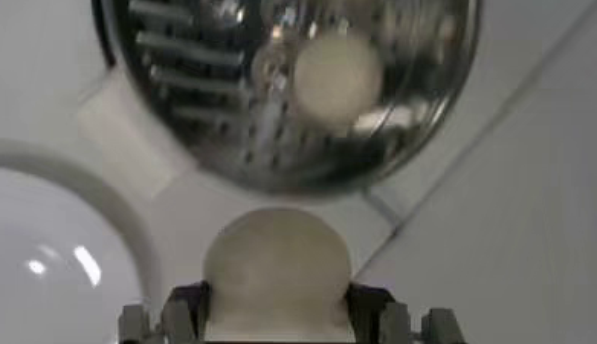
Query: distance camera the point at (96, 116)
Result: 12.3 in
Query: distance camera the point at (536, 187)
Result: 23.3 in
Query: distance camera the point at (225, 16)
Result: 15.5 in
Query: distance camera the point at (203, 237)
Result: 22.1 in
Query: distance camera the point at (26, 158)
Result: 18.5 in
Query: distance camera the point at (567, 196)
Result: 22.0 in
